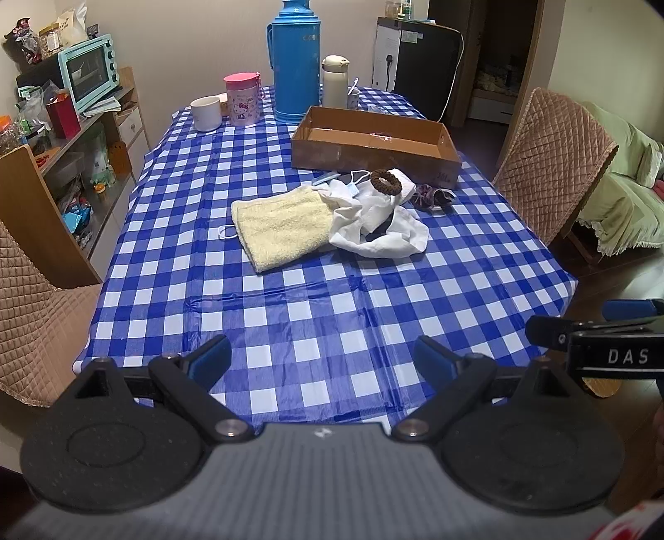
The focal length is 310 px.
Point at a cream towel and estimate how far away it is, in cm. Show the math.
Position in the image: (277, 229)
Edge pixels: (239, 239), (330, 208)
Apparent size = sqrt((330 - 239)^2 + (239 - 208)^2) = 96 px
Real size: about 14.0 cm
Depth = focal length * real size / apparent size = 310 * 14.0 / 96 = 45.2 cm
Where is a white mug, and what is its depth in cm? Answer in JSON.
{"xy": [206, 109], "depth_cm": 69.9}
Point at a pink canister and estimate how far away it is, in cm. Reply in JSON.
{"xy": [243, 89], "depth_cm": 69.2}
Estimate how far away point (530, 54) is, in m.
1.440
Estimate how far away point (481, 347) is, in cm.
35.0
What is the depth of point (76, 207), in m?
0.894
